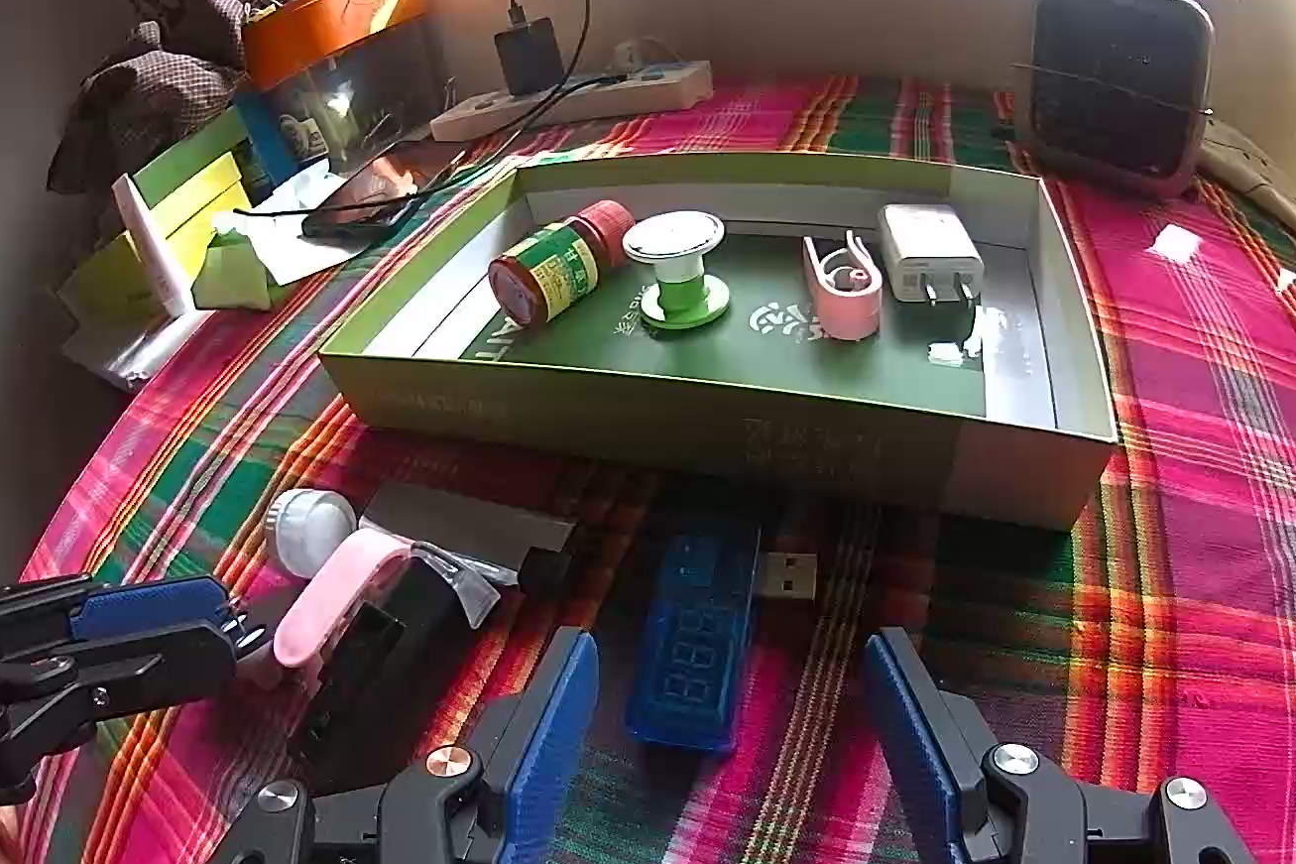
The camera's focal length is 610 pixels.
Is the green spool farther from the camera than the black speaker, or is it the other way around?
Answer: black speaker
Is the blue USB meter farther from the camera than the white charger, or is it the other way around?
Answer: white charger
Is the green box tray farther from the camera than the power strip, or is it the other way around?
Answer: power strip
